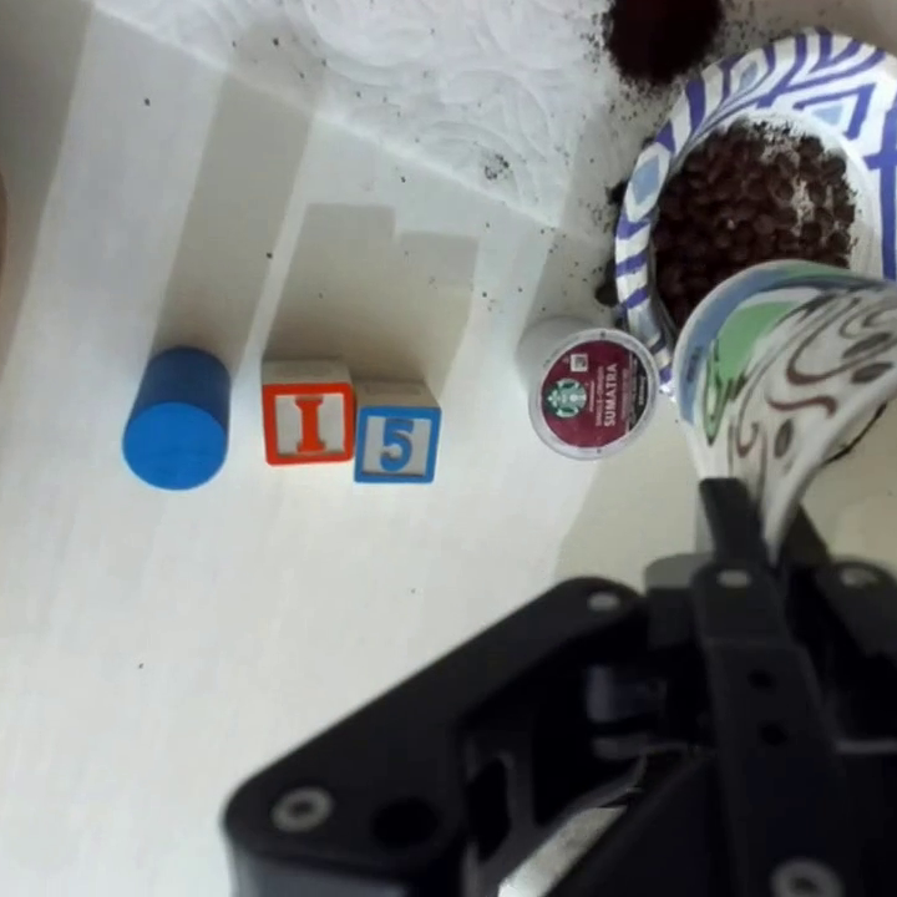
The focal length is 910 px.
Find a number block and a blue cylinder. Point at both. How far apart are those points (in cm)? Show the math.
Number block: at (398, 409), depth: about 32.2 cm
Blue cylinder: at (176, 431), depth: about 27.6 cm
Offset in the image plane: about 5.9 cm
Depth offset = 32.2 - 27.6 = 4.6 cm
Total distance = sqrt(offset in the image plane^2 + depth offset^2) = sqrt(5.9^2 + 4.6^2) = 7.5 cm
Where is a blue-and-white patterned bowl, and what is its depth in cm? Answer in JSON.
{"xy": [819, 82], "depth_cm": 33.0}
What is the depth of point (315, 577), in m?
0.369
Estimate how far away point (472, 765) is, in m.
0.096
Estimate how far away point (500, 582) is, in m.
0.396
